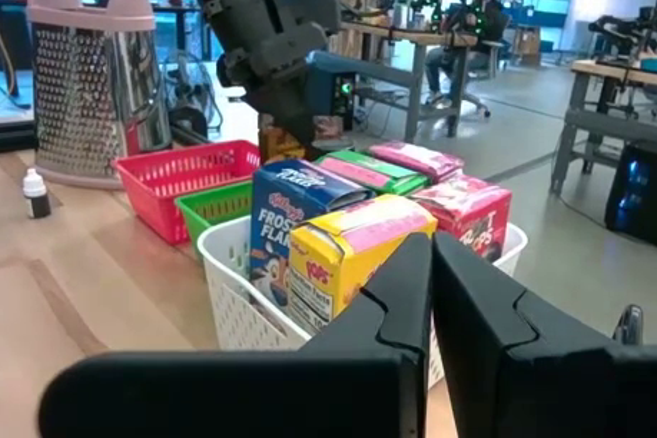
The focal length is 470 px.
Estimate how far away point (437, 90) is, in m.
3.317
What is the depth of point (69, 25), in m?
0.498
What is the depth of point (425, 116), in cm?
309.6
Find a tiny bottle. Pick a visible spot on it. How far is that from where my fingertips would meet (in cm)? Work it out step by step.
Where the fingertips would meet: pixel (440, 259), depth ≈ 10.9 cm
Tiny bottle: pixel (33, 185), depth ≈ 44.1 cm
Ahead = object depth - fingertip depth = 44.1 - 10.9 = 33.2 cm
Right of the fingertips ≈ -35.8 cm
Down from the fingertips ≈ -1.4 cm
Distance = sqrt(ahead^2 + right^2 + down^2) = sqrt(33.2^2 + (-35.8)^2 + (-1.4)^2) = 48.8 cm
